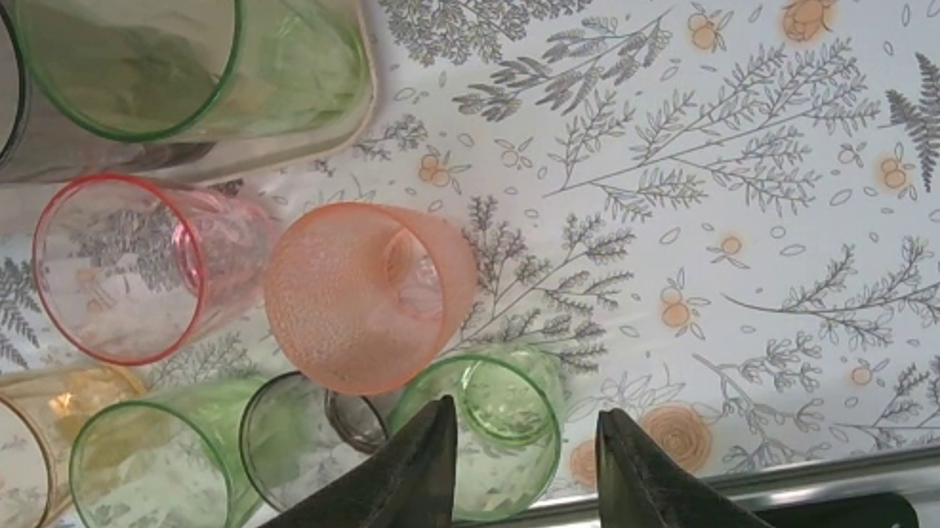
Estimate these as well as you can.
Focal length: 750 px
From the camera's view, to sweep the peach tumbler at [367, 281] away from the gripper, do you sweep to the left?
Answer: yes
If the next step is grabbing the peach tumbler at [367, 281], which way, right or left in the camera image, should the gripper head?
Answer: left
